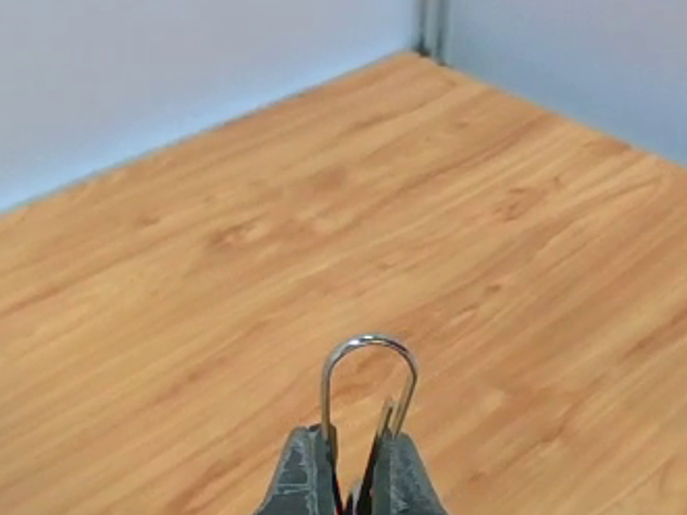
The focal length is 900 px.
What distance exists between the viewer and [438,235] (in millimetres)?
714

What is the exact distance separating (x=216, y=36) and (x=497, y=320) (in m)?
0.40

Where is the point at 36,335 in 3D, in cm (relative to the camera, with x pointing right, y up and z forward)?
(-20.9, -5.4, 61.3)

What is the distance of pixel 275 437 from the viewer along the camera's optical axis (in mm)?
537

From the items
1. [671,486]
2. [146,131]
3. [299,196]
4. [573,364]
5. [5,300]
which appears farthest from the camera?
[146,131]

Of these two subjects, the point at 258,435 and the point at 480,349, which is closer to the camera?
the point at 258,435

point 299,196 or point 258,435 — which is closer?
point 258,435

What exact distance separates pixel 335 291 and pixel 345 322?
0.04m

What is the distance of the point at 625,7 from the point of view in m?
0.86

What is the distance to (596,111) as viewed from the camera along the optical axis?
0.93 m

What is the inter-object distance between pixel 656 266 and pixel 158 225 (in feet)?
1.28

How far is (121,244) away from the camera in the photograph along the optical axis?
0.70 metres

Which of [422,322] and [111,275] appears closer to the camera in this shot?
[422,322]

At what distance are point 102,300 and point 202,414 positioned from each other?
14.2cm

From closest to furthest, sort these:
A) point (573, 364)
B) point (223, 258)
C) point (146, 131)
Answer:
point (573, 364)
point (223, 258)
point (146, 131)

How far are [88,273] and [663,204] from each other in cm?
46.6

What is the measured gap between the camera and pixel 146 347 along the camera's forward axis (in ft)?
1.98

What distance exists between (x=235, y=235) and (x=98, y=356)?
163mm

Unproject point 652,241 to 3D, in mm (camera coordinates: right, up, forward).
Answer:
(245, 11, 707)

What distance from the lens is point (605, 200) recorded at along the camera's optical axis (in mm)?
758

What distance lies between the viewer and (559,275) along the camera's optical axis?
669 millimetres

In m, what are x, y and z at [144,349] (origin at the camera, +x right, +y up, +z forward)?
(-0.133, -0.063, 0.600)

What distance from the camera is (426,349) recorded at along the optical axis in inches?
23.63
